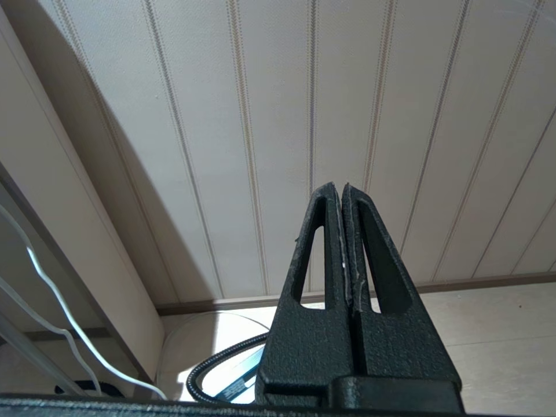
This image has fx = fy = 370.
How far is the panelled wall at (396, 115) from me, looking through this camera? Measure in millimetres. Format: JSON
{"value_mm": 640}
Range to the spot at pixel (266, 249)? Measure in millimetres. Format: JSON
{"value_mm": 895}
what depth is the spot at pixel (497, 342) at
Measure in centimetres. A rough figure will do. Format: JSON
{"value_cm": 95}
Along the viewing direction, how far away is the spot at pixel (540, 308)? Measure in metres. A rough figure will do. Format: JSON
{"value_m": 0.99}
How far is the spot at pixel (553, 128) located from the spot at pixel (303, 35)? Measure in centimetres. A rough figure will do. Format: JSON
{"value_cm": 49}
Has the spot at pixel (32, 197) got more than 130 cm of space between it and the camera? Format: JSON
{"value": false}
